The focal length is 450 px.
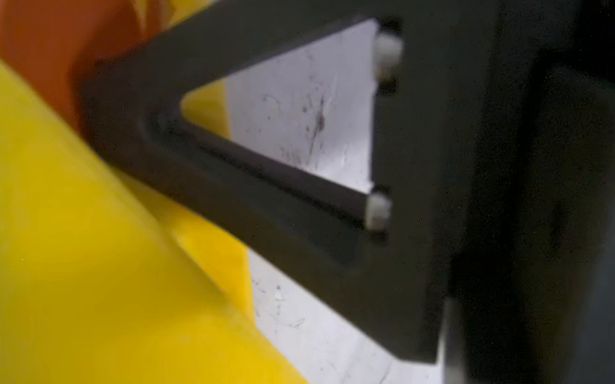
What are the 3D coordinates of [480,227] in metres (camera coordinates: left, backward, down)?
(-0.025, -0.063, 0.005)

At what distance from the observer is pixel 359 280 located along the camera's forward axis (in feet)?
0.244

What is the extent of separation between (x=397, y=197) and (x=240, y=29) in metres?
0.035

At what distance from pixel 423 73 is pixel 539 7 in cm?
1.5

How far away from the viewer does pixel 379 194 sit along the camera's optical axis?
6.9cm

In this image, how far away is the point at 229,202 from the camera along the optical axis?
0.088 m

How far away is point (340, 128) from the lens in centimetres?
16.5

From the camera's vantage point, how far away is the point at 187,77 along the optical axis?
8.4cm

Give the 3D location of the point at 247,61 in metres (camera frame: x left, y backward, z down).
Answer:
(0.009, -0.077, -0.019)

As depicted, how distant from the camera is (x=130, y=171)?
9.6cm

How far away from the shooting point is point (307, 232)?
0.082 metres

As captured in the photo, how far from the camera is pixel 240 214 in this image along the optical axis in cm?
8.7

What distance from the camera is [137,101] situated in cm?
9.0

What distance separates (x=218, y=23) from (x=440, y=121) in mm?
40

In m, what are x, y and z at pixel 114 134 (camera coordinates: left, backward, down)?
(0.038, -0.095, -0.010)
